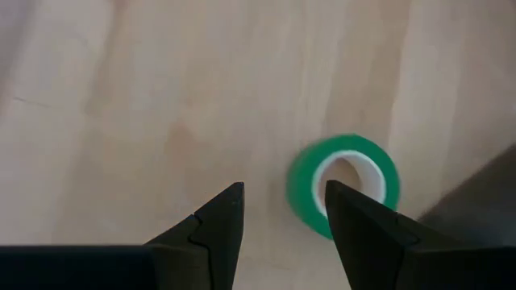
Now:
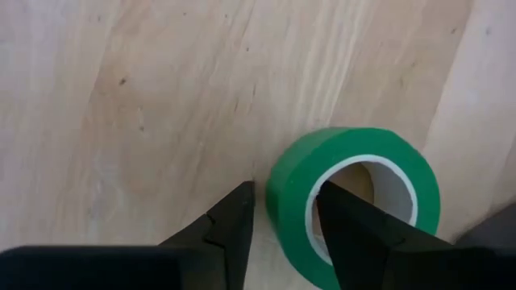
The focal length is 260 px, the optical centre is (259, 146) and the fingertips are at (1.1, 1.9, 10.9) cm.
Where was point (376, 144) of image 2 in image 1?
[350, 143]
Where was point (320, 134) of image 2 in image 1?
[314, 143]
